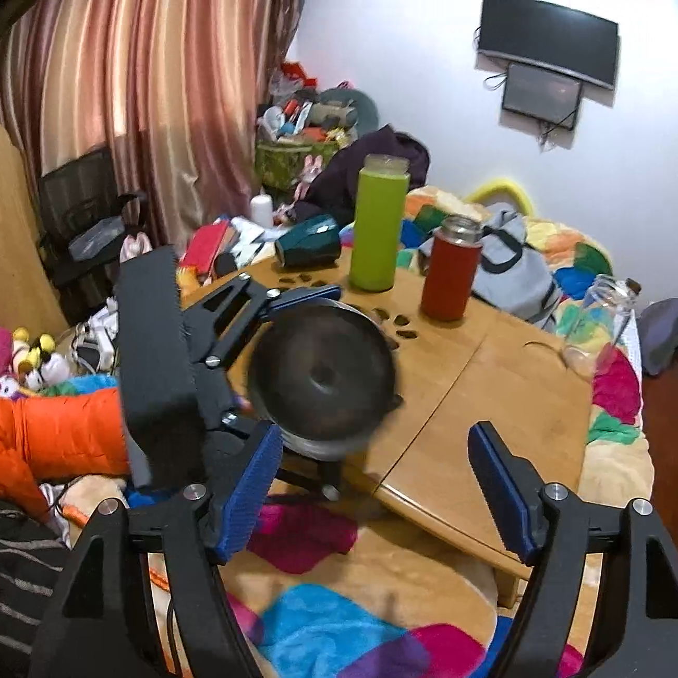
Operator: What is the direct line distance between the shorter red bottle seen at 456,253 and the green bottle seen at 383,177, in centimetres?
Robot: 12.5 cm
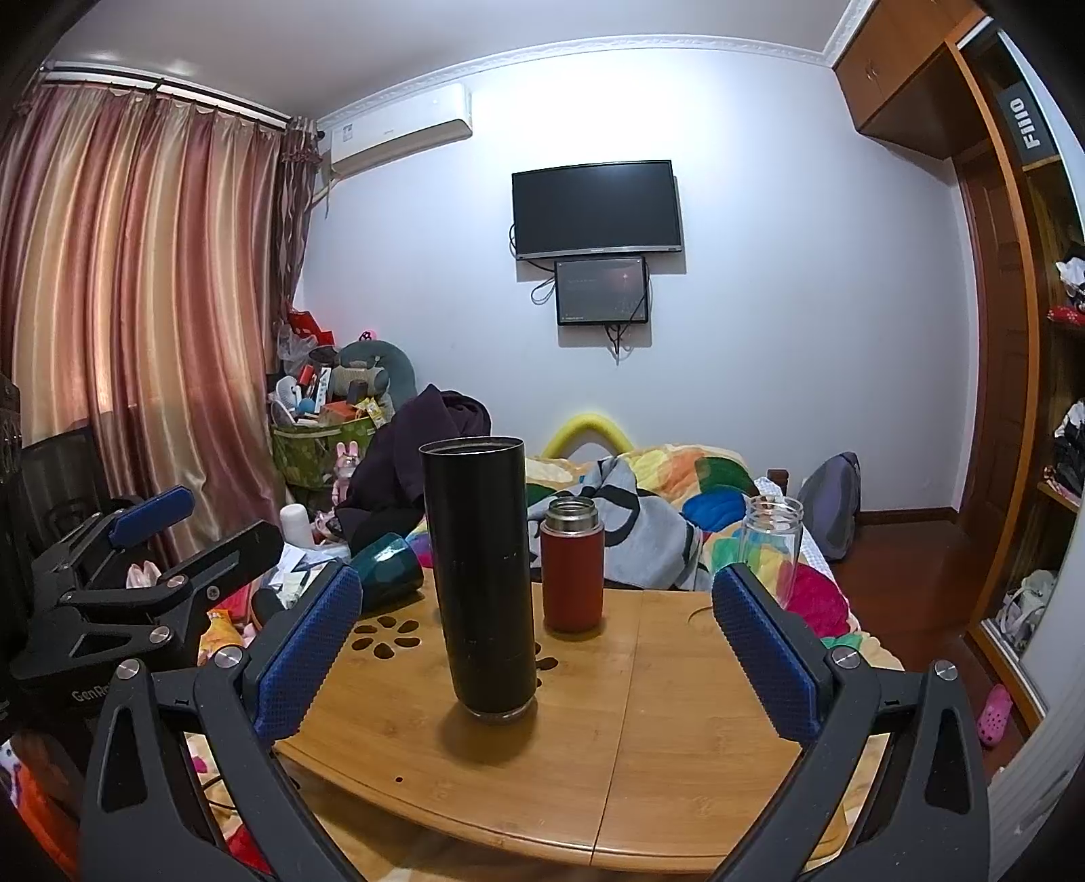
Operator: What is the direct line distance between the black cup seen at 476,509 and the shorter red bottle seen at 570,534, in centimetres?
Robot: 15.8 cm
